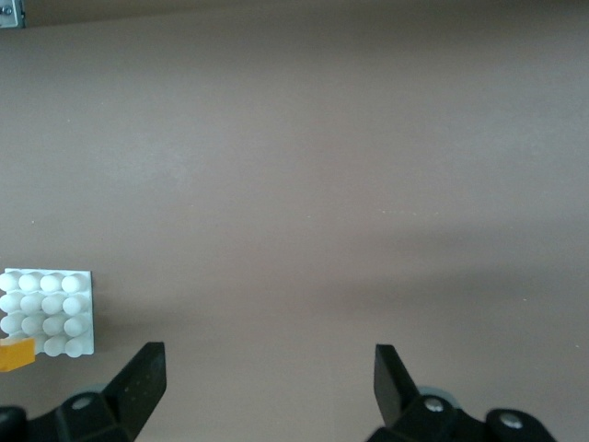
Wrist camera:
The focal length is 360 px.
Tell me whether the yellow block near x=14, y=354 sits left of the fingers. yes
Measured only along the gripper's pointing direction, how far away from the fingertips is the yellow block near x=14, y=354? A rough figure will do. About 0.21 metres.
